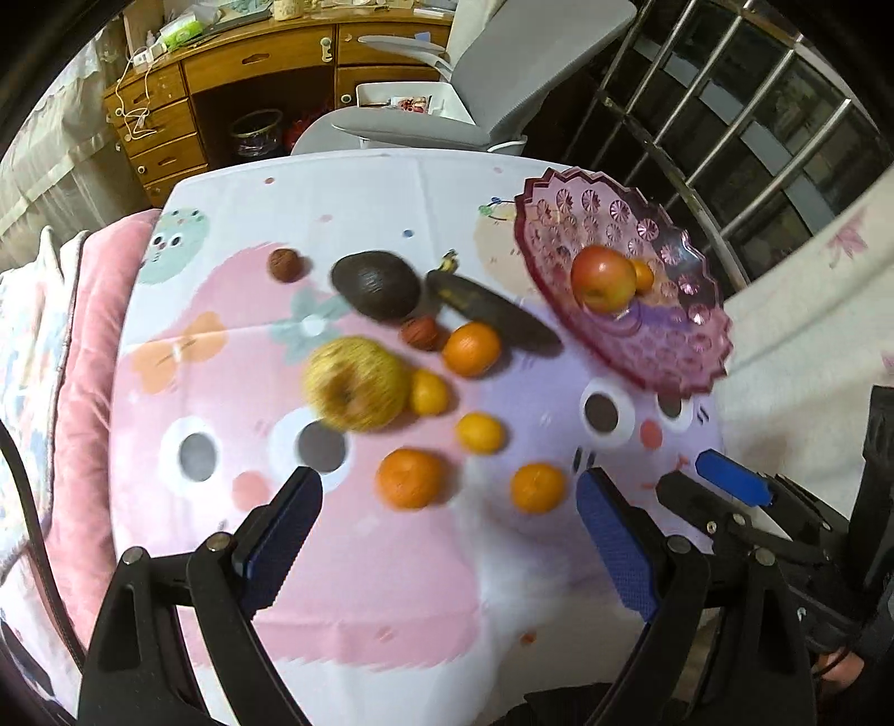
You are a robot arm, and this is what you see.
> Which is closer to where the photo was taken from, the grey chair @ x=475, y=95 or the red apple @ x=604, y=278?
red apple
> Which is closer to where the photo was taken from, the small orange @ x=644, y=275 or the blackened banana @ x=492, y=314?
blackened banana
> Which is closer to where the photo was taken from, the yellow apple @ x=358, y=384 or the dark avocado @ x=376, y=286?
yellow apple
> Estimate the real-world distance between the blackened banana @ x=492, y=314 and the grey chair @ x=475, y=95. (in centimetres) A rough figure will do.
65
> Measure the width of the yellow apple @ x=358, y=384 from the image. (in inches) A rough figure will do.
3
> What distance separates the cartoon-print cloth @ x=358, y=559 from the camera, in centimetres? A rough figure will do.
23
